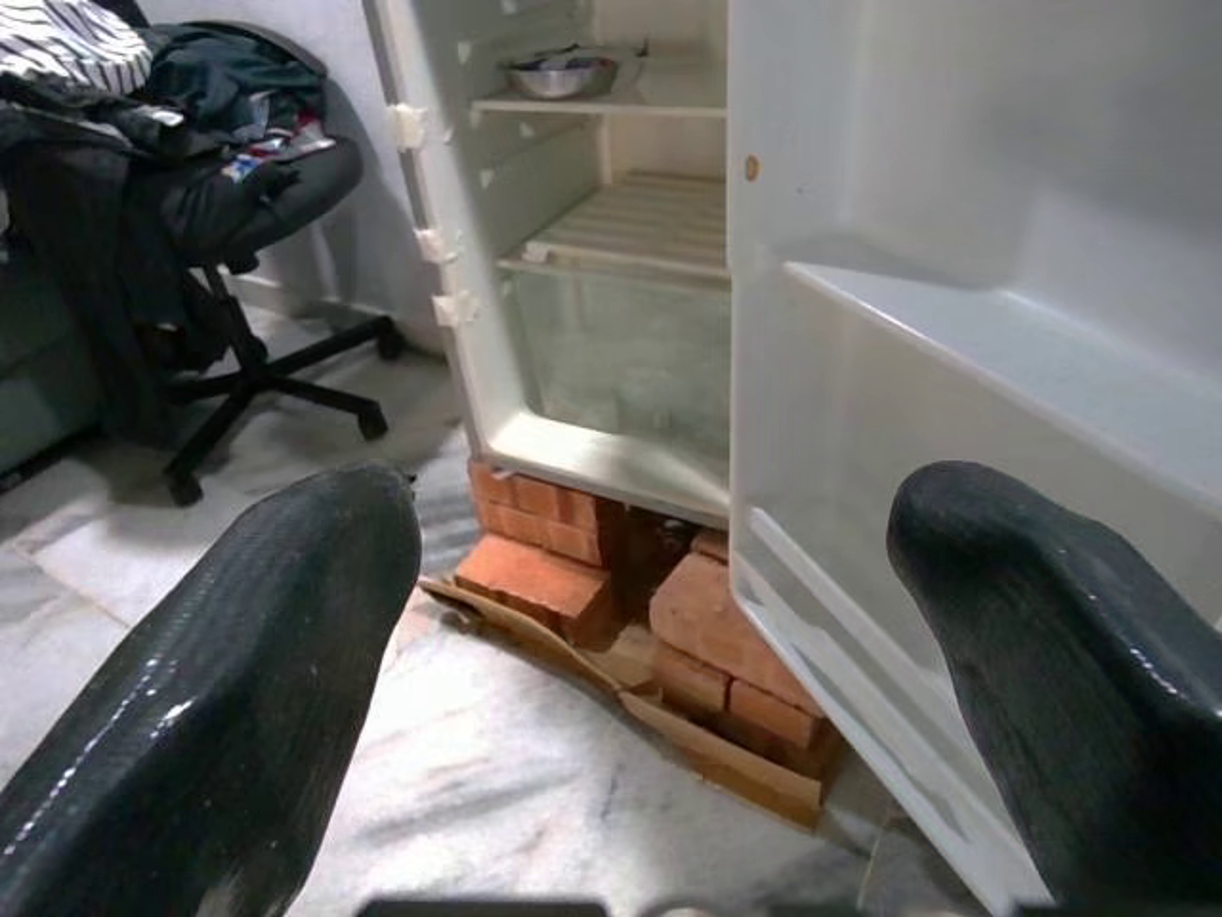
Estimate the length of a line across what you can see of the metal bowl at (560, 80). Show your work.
Actual size: about 10.9 cm
Edges: (513, 85), (616, 76)
Apparent size = sqrt((616 - 513)^2 + (85 - 76)^2) = 103 px
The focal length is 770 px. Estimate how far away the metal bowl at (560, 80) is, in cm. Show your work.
Depth = focal length * actual size / apparent size = 770 * 10.9 / 103 = 81.5 cm
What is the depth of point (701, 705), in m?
0.889
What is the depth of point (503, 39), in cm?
83.4
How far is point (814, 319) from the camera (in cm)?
48.9
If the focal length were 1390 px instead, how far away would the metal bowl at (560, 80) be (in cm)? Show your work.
Depth = focal length * actual size / apparent size = 1390 * 10.9 / 103 = 147.1 cm
